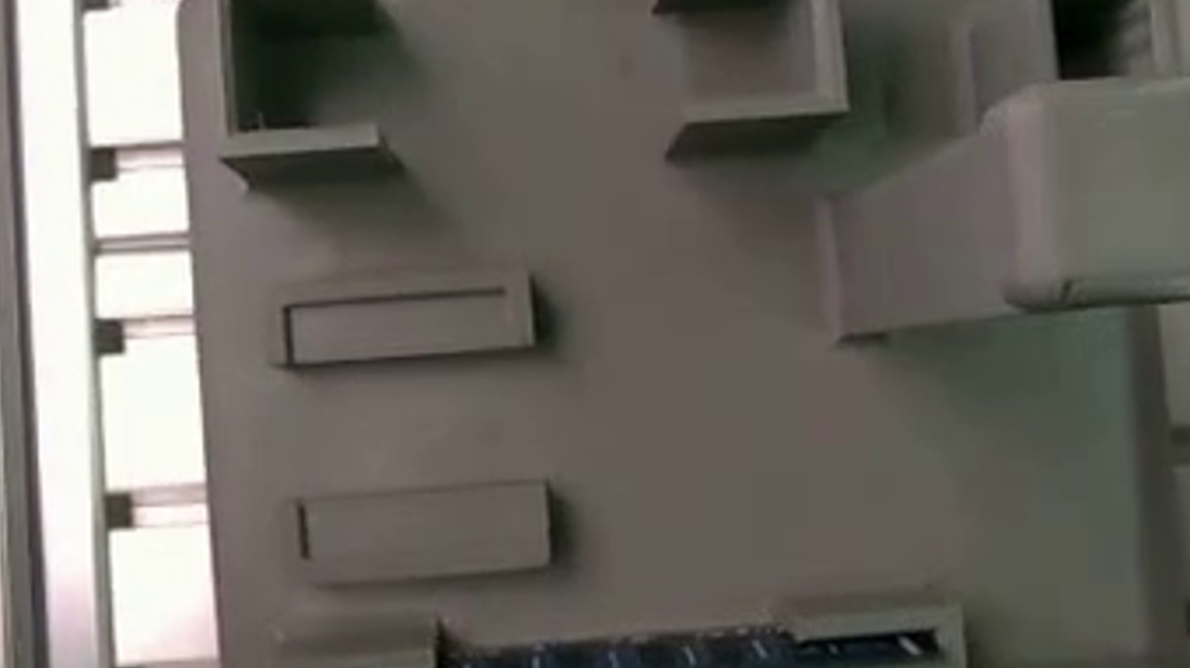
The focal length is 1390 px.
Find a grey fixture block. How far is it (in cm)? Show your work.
Pixel: (369, 320)
Edge pixels: (275, 326), (530, 308)
Apparent size = √((530 - 275)² + (326 - 308)²) = 256 px
Actual size ≈ 5.5 cm
Distance from the camera = focal length × actual size / apparent size = 1390 × 5.5 / 256 = 29.9 cm
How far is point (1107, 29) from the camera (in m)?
0.29
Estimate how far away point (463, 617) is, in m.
0.31
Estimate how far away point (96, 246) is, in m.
0.32
